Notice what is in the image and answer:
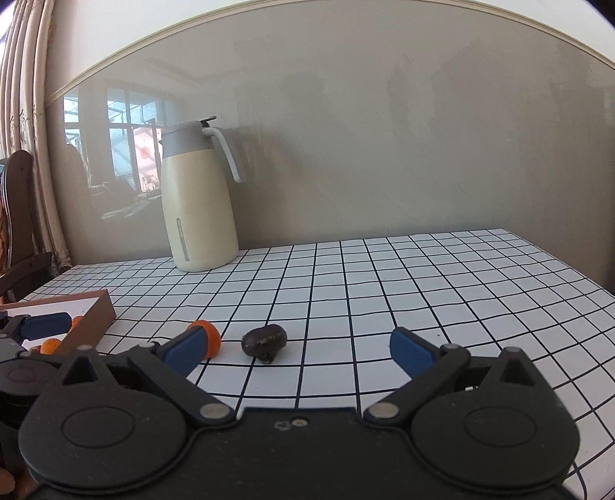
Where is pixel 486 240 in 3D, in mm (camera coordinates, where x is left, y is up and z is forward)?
(-361, 43, 478)

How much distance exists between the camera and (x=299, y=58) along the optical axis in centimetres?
47.8

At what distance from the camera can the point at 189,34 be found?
46.7cm

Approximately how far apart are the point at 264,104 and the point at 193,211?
26.3 centimetres

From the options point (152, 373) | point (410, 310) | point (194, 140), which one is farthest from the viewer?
point (194, 140)

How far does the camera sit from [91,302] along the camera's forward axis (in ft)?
1.13

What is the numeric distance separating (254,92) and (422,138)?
355mm

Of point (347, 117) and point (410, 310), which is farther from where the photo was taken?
point (347, 117)

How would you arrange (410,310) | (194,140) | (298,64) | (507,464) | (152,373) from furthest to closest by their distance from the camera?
(298,64) > (194,140) > (410,310) > (152,373) > (507,464)

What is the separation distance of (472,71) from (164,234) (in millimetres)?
806

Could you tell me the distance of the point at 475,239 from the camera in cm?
48.8

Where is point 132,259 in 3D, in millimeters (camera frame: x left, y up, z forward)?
(448, 7, 669)

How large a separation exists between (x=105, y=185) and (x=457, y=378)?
813 mm

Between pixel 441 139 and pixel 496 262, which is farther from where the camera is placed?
pixel 441 139

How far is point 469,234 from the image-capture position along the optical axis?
1.710 feet

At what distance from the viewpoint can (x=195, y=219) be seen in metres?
0.47

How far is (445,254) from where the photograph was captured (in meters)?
0.44

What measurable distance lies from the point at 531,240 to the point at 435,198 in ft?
0.99

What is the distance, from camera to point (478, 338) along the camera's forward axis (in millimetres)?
236

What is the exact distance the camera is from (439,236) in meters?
0.53

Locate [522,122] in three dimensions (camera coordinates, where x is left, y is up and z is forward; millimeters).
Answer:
(-507, 323, 454)

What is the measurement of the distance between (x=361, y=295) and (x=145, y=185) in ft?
1.83

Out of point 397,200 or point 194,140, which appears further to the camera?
point 397,200
